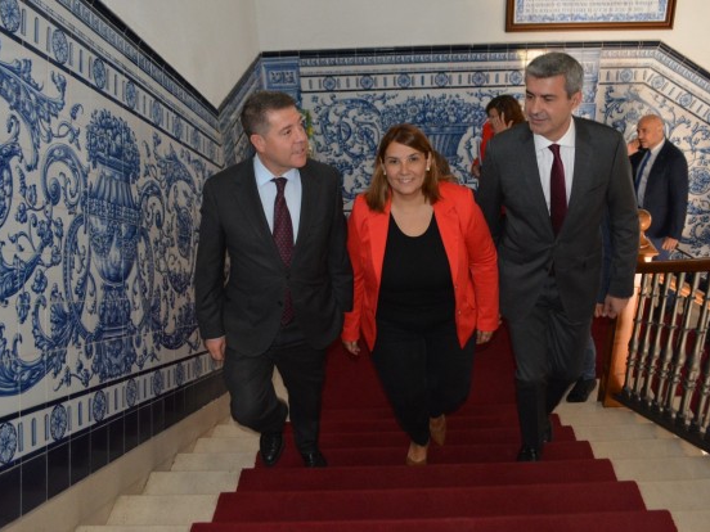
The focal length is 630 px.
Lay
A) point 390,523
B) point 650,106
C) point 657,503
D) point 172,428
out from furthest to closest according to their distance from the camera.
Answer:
point 650,106, point 172,428, point 657,503, point 390,523

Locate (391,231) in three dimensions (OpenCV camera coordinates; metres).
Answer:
(0.15, -0.13, 2.49)

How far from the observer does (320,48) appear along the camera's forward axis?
5.52 meters

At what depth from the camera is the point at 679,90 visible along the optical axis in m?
5.37

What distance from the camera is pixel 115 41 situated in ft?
8.53

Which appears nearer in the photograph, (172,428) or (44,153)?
(44,153)

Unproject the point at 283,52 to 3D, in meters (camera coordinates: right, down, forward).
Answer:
(-0.62, -1.87, 5.52)

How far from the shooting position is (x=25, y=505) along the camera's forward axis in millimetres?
1923

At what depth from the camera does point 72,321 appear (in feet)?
7.25

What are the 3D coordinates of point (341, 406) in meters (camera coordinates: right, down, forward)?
(-0.09, 0.91, 4.10)

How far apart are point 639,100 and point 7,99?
5.06 meters

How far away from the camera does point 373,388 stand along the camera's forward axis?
13.8 ft

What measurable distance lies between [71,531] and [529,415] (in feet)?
5.67

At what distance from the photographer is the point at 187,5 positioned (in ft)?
12.0

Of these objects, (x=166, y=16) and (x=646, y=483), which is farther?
(x=166, y=16)

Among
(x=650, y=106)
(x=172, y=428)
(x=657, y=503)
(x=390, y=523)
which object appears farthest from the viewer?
(x=650, y=106)

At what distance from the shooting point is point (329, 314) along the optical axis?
8.41 ft

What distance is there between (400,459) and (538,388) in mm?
732

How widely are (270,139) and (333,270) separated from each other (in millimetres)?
586

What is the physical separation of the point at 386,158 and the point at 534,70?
2.11ft

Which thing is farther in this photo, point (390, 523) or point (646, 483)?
point (646, 483)

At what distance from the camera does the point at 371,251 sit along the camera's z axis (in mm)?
2482

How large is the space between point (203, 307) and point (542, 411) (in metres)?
1.44
